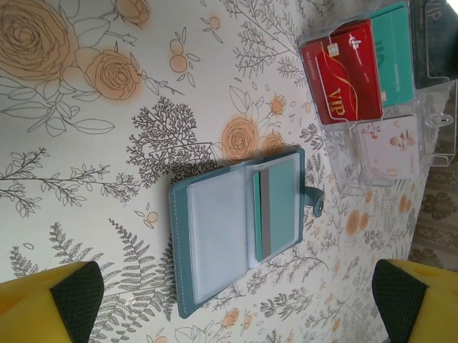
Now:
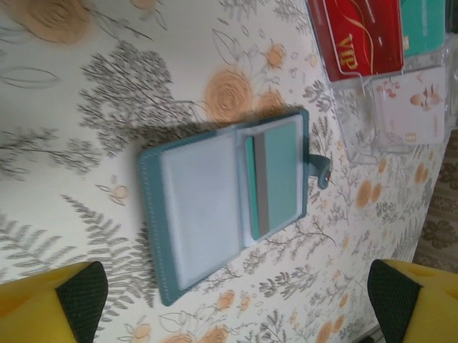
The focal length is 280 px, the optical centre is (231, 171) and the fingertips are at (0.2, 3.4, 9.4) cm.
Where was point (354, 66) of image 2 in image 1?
[342, 113]
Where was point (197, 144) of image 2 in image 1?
[214, 178]
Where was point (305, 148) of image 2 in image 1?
[301, 181]
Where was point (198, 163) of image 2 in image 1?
[215, 194]
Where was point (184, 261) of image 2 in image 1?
[199, 278]
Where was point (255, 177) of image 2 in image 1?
[260, 207]
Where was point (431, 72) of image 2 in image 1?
[406, 119]
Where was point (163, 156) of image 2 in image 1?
[189, 187]
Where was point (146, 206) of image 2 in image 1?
[174, 230]
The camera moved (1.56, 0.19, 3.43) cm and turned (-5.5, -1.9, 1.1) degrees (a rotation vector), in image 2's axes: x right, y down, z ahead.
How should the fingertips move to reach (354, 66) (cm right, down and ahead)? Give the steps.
In image 1: (342, 113)
Lens distortion: small, but there's too little parallax to triangulate reliably
Depth by eye ≈ 23.6 cm
Right of the camera ≈ 10.5 cm
Down from the camera ≈ -9.0 cm
From the fingertips = (right, down, depth) − fingertips = (10.5, -9.0, 23.6) − (0.2, 3.4, 9.4) = (10.3, -12.4, 14.2) cm
Between the fingers? no
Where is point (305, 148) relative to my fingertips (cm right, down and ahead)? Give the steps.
In image 1: (301, 181)
Lens distortion: small
With the camera's turn undone = (301, 181) rotated by (5.5, 1.9, -1.1) degrees = (311, 153)
Parallax in x = 311 − 305 = 6 px, too small to triangulate
Depth by eye ≈ 24.3 cm
Right of the camera = (x − centre x) × depth ÷ focal length = (305 − 231) × 24.3 ÷ 280 = 6.4 cm
Down from the camera = (y − centre y) × depth ÷ focal length = (148 − 171) × 24.3 ÷ 280 = -2.0 cm
From the fingertips = (right, down, depth) − fingertips = (6.4, -2.0, 24.3) − (0.2, 3.4, 9.4) = (6.2, -5.4, 14.9) cm
Between the fingers? no
